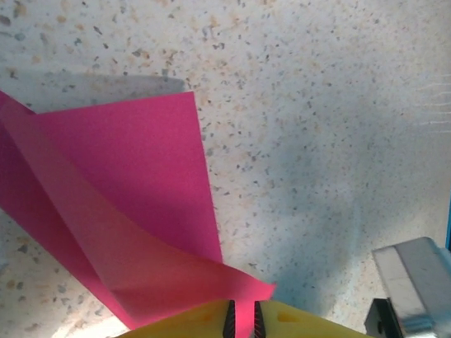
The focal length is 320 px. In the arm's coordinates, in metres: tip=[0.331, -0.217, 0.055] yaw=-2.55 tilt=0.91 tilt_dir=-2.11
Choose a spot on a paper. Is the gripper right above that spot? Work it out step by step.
Paper: pixel (104, 181)
Where the gripper would land: (158, 278)
Gap right in the image ≈ -0.019 m
Gap up in the image ≈ 0.038 m
Image right, in the arm's axes = (cos(yaw), sin(yaw)) = (cos(-2.55), sin(-2.55)) = (-0.830, -0.558)
Image up, in the arm's axes = (-sin(yaw), cos(yaw)) = (0.558, -0.830)
Move = gap right × image right + gap up × image up = -0.019 × (-0.830, -0.558) + 0.038 × (0.558, -0.830) = (0.037, -0.021) m
New position = tip + move = (0.331, -0.217) + (0.037, -0.021) = (0.368, -0.238) m
Distance to move = √(0.037² + (-0.021)²) = 0.043 m
Lined up (within 0.02 m)? 0.043 ≥ 0.02, so no
